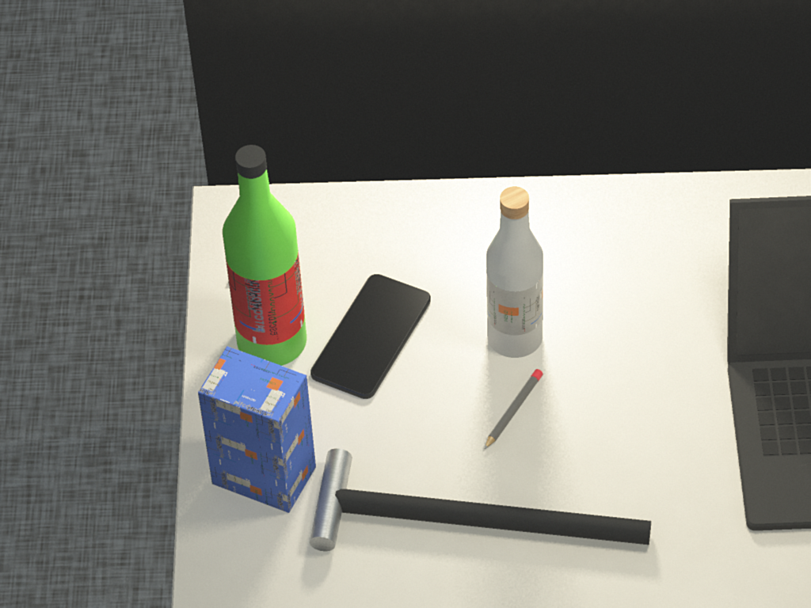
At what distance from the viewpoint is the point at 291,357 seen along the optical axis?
301.2 centimetres

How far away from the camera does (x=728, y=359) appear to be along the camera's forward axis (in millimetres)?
2981

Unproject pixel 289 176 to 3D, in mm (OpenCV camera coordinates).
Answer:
(-143, -157, 3476)

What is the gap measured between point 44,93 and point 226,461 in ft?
5.11

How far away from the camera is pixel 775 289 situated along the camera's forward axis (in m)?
2.94

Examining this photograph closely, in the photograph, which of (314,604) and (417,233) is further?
(417,233)

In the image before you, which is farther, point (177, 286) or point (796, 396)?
point (177, 286)

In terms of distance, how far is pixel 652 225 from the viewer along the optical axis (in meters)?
3.12

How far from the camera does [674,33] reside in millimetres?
3280

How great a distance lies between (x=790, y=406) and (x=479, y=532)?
14.08 inches

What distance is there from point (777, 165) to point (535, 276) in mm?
655

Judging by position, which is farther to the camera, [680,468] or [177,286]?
[177,286]

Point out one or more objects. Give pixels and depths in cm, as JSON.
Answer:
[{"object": "bottle", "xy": [263, 267], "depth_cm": 287.9}, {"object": "box", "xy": [257, 428], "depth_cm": 279.6}]

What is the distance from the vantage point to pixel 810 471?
2894 millimetres

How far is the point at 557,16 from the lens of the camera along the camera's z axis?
3255 millimetres

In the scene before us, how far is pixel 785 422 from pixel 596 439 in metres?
0.20

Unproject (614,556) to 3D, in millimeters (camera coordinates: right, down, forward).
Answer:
(212, 256, 2852)

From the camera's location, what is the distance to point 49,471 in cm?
387.5
